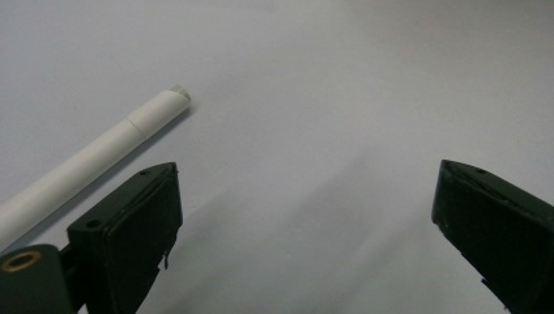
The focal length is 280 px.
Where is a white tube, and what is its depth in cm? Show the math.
Location: (41, 199)
Opposite edges: (79, 152), (97, 176)
Size in pixels = √((97 - 79)² + (176 - 152)²) = 30 px
Physical size ≈ 1.2 cm
Distance from the camera = focal length × physical size / size in pixels = 280 × 1.2 / 30 = 11.2 cm
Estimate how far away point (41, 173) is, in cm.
12.0
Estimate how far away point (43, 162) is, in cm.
12.2
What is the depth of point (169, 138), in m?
0.132
